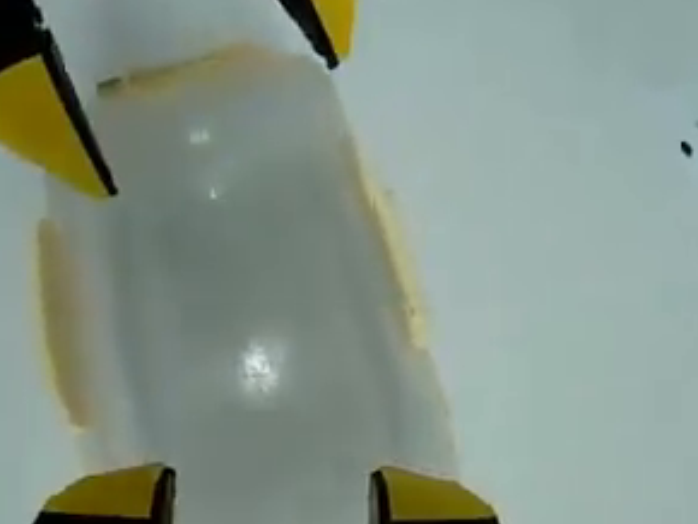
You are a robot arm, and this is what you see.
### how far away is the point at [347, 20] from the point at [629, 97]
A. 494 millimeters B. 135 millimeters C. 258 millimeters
C

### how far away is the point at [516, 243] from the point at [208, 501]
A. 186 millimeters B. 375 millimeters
A

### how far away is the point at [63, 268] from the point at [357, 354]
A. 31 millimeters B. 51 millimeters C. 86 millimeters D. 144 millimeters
D

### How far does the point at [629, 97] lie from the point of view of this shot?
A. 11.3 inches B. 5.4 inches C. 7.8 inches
A

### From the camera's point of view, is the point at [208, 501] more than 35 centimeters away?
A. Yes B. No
B

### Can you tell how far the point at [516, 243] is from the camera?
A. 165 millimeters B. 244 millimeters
B

